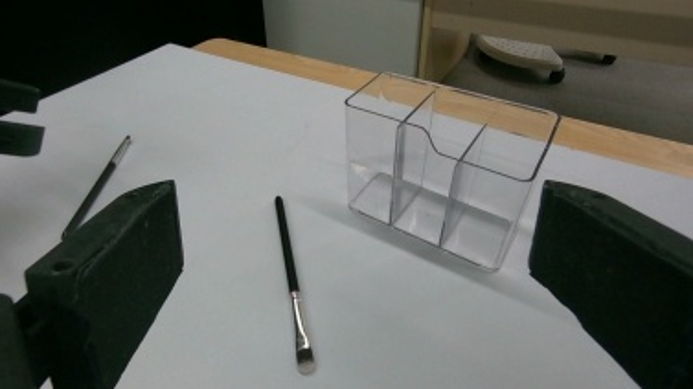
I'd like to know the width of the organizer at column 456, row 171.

Around 12.2 centimeters

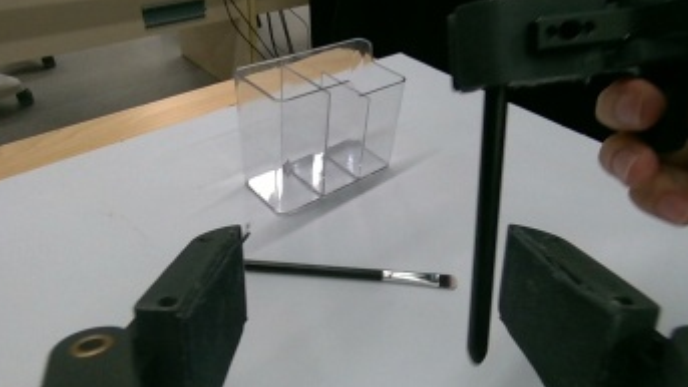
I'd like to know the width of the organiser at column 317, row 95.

Around 13.3 centimeters

